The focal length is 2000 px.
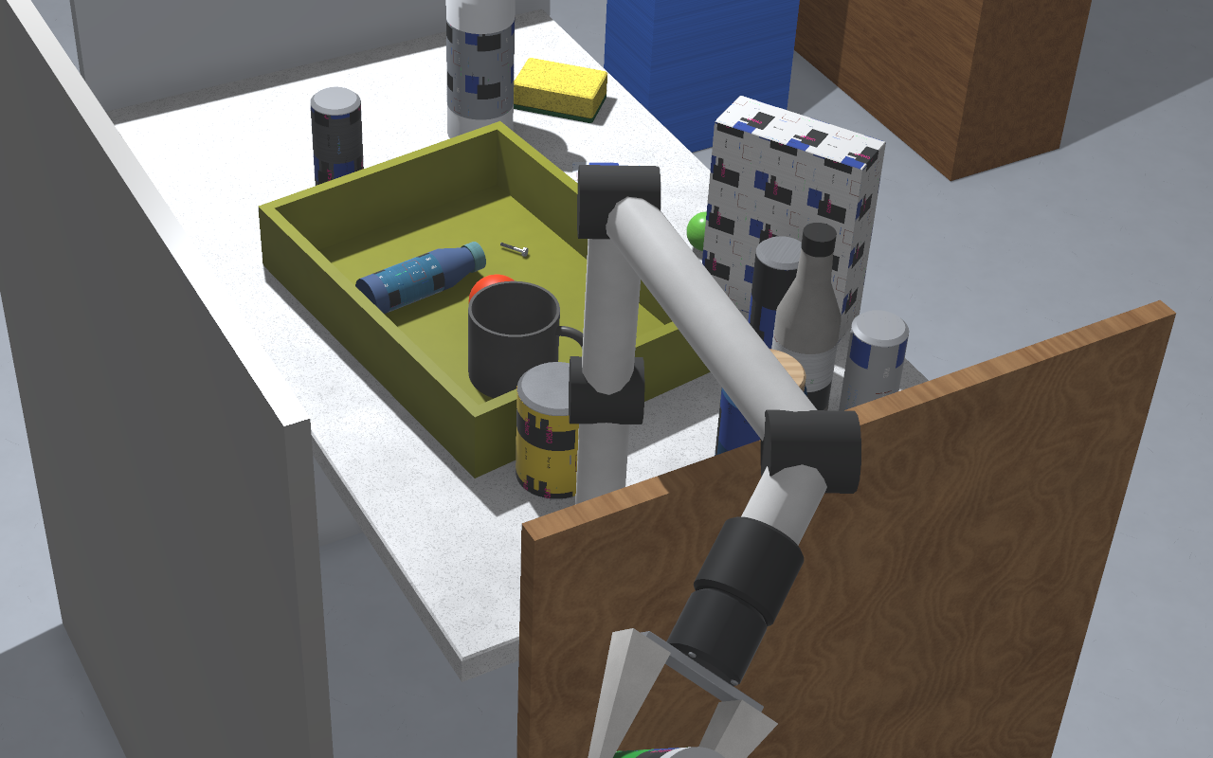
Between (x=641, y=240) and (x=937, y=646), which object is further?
(x=937, y=646)

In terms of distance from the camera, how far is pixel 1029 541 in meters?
1.75

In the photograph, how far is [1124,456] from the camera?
68.94 inches

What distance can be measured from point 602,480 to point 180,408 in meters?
0.36

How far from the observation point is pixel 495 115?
2.26 metres

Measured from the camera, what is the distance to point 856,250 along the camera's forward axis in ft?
6.49

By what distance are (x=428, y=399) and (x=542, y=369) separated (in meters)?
0.13

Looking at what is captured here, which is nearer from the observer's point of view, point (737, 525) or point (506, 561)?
point (737, 525)

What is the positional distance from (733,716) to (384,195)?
100.1 cm

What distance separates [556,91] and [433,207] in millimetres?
240

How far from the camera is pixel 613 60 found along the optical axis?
370.7cm

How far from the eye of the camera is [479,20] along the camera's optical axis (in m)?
2.18

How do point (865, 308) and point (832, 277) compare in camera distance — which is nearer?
point (832, 277)

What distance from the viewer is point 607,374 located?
5.329 feet

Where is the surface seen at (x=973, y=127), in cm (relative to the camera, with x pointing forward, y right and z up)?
(366.5, 67.2, 46.1)

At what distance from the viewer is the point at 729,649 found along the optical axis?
1.27 metres

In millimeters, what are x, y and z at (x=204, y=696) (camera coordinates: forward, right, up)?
(1988, -399, -316)
